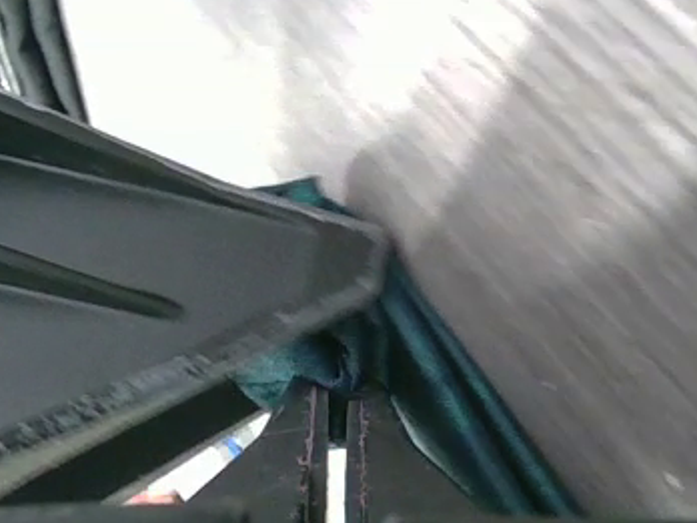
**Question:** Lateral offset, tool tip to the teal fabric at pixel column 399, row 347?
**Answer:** Looks like 1.0 centimetres to the right.

